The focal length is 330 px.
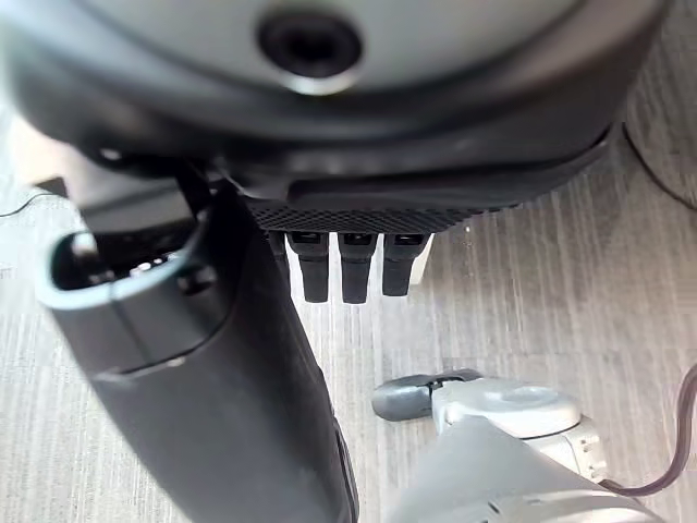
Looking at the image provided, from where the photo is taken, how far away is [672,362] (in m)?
0.54

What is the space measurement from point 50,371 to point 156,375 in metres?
0.85

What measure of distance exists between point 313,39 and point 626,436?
2.417ft

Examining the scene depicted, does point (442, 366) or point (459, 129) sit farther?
point (442, 366)

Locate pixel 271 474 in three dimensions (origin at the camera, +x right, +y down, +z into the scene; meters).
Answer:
(-0.015, 0.040, 0.065)

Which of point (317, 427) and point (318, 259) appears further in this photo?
point (318, 259)

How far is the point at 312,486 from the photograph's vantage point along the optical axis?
0.247 feet

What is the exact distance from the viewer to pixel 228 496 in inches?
2.44

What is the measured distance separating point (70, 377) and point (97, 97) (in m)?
0.81

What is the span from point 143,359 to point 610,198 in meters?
0.74

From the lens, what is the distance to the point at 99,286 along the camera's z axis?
4.8cm

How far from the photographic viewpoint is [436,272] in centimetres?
60.6

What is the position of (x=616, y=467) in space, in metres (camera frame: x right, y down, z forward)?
(0.438, 0.317, 0.532)

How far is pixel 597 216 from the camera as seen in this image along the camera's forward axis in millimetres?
581

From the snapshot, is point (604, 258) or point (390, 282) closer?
point (390, 282)

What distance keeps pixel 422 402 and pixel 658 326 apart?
419 mm

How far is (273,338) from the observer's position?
66 millimetres

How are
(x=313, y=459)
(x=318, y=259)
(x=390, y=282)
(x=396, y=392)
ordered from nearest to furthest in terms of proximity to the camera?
(x=313, y=459), (x=318, y=259), (x=390, y=282), (x=396, y=392)

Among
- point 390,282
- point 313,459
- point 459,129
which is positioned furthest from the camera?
point 390,282

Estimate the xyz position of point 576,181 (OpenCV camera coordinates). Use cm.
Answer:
(41.2, -16.6, 59.3)

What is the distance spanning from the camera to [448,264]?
0.61 meters

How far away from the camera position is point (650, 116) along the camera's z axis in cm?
58.6

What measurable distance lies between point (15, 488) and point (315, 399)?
962 millimetres
